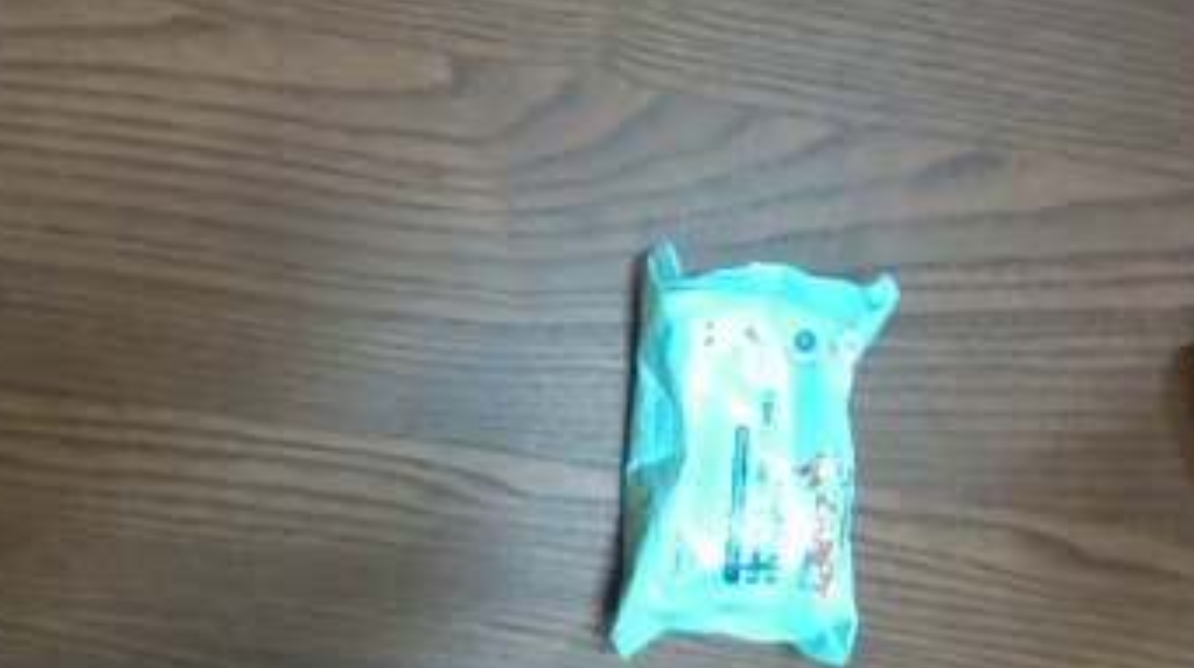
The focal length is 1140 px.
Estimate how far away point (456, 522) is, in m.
0.370
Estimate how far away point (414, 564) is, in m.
0.370
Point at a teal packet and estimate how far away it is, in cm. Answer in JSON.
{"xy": [761, 330], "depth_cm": 35.3}
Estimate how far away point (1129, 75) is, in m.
0.385
